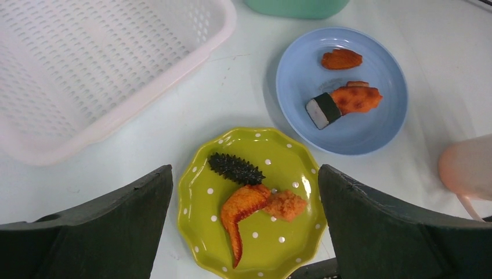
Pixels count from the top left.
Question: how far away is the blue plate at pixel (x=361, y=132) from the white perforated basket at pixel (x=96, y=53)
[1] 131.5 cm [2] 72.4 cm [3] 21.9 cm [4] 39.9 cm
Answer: [4] 39.9 cm

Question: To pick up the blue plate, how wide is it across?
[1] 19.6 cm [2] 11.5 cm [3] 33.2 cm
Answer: [1] 19.6 cm

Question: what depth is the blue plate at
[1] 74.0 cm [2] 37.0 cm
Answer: [2] 37.0 cm

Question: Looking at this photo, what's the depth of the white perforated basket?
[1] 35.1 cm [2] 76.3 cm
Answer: [1] 35.1 cm

